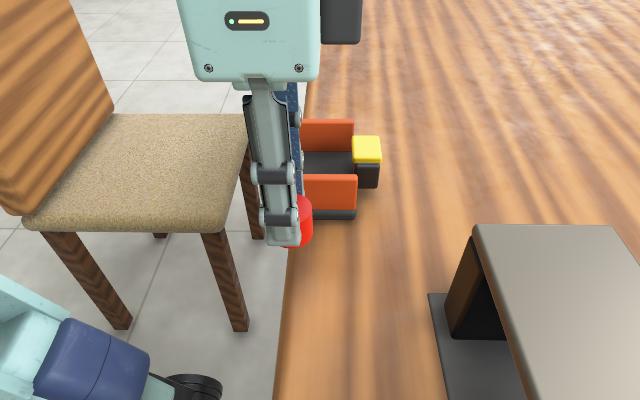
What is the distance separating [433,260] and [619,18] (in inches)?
34.52

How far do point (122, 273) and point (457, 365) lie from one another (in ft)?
4.183

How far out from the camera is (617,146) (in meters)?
0.531

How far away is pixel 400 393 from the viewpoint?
30.3cm

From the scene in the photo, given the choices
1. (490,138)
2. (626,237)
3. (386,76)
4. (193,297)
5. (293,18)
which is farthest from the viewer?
(193,297)

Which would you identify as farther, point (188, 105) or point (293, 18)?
point (188, 105)

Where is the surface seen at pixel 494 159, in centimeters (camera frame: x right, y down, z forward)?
(23.1, -5.4, 51.4)

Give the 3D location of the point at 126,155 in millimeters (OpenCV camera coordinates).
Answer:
(-481, -111, 966)

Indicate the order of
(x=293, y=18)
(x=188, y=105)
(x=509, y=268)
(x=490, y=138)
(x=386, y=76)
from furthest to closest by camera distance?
(x=188, y=105) → (x=386, y=76) → (x=490, y=138) → (x=509, y=268) → (x=293, y=18)

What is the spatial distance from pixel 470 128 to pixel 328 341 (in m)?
0.388

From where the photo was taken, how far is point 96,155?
3.177ft

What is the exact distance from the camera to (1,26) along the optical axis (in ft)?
2.377

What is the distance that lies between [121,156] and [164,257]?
51.0 centimetres

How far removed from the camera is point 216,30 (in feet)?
0.553

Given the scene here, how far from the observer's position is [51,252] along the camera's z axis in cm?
138.9

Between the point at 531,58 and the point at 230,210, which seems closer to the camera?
the point at 531,58

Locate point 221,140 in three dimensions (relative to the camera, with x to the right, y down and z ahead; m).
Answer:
(-0.255, -0.154, 1.007)

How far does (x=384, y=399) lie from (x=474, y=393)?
0.229 feet

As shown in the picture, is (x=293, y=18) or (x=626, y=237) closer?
(x=293, y=18)

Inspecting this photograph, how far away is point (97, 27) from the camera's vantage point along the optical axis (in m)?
2.994

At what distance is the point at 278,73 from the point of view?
0.181 meters

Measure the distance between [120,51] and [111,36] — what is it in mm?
320

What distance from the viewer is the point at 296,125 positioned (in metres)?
0.285
